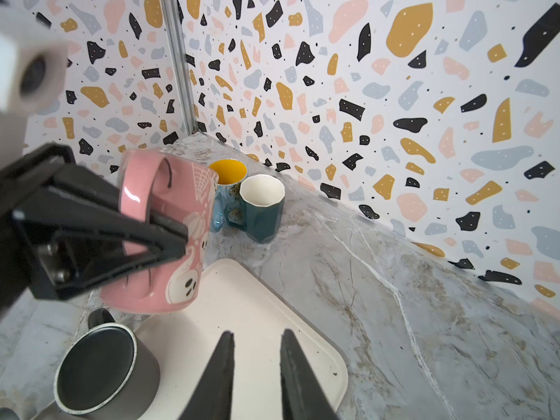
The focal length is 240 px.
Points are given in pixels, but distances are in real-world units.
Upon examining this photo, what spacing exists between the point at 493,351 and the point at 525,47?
398 mm

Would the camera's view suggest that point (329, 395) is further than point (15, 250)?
Yes

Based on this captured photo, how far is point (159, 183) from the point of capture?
158 millimetres

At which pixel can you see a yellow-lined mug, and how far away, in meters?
(228,174), 0.497 meters

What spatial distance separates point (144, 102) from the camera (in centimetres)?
65.6

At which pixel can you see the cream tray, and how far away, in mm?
[254, 291], 411 mm

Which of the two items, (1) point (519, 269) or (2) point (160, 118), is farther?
(2) point (160, 118)

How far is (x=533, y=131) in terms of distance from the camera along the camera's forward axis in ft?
1.197

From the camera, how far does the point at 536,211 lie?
0.408 meters

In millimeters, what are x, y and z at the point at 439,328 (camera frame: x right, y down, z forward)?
(253, 177, 407)

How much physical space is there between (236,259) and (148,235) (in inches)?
13.14

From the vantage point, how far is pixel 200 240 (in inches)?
7.70

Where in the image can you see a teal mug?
[263,203]

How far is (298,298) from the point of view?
1.360 ft

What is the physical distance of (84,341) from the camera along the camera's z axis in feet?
0.806

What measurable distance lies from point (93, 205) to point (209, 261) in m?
0.340

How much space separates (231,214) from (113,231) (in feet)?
1.119

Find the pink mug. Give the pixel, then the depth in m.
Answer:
(144, 291), 0.165 m

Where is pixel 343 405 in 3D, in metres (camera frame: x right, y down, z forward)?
(0.081, 0.239, 0.321)

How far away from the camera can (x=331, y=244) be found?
502mm

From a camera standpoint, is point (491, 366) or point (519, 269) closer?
point (491, 366)
